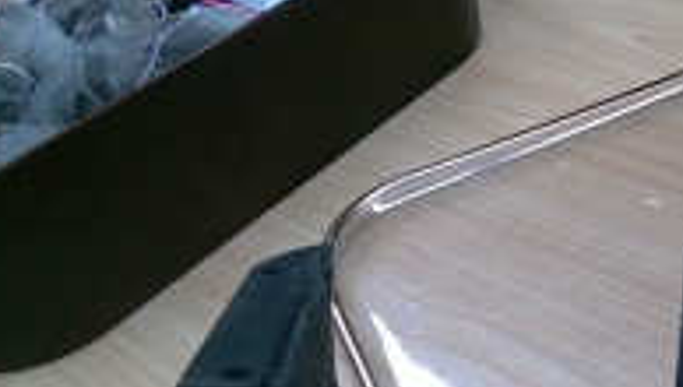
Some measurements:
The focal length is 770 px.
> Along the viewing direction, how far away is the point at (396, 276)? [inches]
I'd say 9.2 inches.
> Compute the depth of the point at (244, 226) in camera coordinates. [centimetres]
The camera is 26.7 centimetres from the point at (244, 226).
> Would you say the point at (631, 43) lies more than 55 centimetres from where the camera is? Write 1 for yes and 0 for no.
0
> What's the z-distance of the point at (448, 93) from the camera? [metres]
0.304 metres.
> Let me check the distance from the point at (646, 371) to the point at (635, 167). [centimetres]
Somewhere around 8.3 centimetres.
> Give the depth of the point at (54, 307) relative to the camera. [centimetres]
Around 23.1 centimetres.
